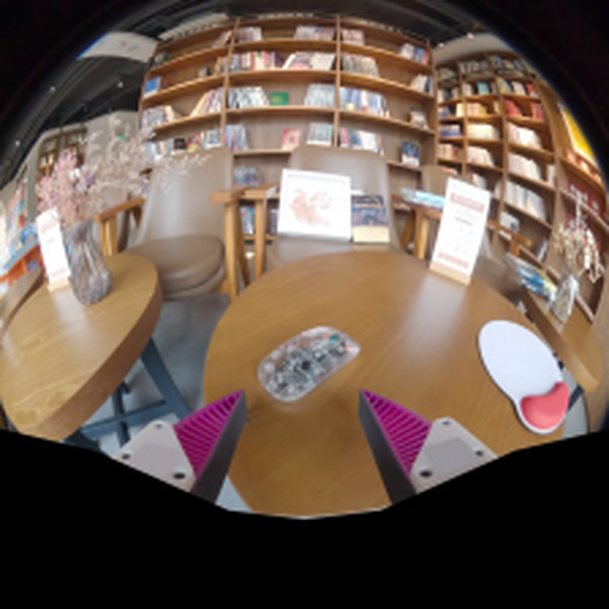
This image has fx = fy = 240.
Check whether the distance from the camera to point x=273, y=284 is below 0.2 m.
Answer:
Nope.
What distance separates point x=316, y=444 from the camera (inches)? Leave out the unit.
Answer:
7.0
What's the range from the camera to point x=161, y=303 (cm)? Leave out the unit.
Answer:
40.2
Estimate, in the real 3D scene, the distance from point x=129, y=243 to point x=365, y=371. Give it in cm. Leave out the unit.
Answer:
137.9
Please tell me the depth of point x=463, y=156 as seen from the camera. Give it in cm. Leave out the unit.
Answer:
212.9
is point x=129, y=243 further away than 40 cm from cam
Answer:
Yep.
